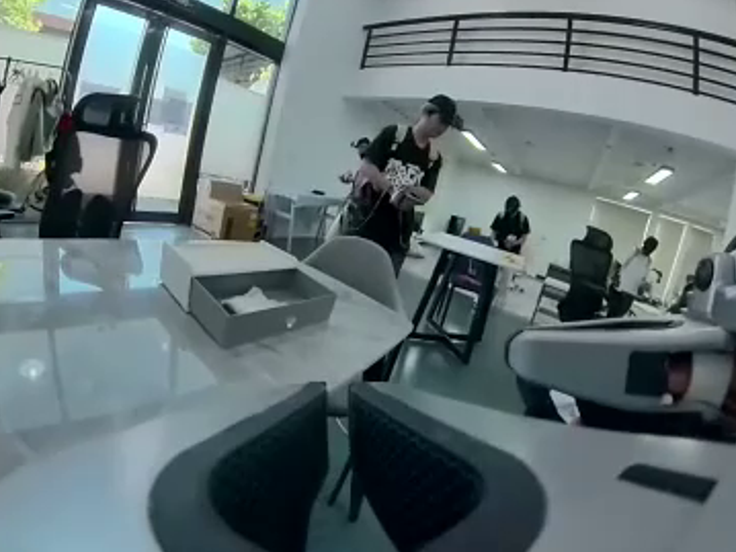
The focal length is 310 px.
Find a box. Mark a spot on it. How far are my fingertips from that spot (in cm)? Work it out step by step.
Where the fingertips would meet: at (356, 378), depth ≈ 11.0 cm
Box: at (308, 302), depth ≈ 52.5 cm
Forward = object depth − fingertip depth = 52.5 − 11.0 = 41.5 cm
Right of the fingertips ≈ -5.3 cm
Down from the fingertips ≈ 6.2 cm
Total distance = √(forward² + right² + down²) = √(41.5² + (-5.3)² + 6.2²) = 42.3 cm
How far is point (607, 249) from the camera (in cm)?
215.1
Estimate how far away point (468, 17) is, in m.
3.490
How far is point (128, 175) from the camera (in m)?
1.043
